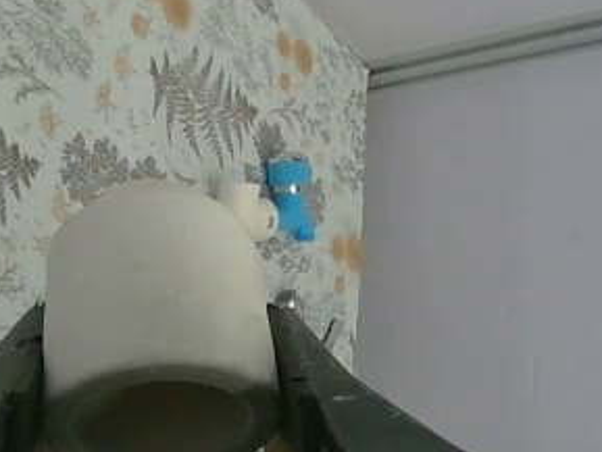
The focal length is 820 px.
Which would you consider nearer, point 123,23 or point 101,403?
point 101,403

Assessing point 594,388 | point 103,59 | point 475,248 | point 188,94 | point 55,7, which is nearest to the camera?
point 55,7

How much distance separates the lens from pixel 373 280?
37.80 inches

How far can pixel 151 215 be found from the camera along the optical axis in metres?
0.125

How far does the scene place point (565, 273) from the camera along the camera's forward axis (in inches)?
34.29

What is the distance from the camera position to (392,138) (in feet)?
3.294

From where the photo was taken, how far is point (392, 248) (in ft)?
3.154

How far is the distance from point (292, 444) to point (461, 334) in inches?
32.08

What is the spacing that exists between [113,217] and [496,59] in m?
0.893

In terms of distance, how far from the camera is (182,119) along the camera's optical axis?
656 mm

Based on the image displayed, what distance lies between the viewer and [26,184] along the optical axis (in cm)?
50.1

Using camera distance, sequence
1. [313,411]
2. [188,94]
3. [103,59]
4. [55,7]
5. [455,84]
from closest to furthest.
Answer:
[313,411] → [55,7] → [103,59] → [188,94] → [455,84]

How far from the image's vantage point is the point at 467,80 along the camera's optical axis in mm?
981

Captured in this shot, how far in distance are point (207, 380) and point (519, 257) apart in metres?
0.817

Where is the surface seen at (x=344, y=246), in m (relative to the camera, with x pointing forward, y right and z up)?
(0.894, 0.044, -0.022)

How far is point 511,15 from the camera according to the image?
35.85 inches

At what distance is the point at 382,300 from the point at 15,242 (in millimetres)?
537

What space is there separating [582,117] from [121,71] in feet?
1.735

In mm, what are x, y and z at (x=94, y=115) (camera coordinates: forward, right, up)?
(563, -146, 78)

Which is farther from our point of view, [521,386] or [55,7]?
[521,386]

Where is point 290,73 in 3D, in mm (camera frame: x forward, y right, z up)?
(824, -13, 152)

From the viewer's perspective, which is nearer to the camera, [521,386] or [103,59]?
[103,59]
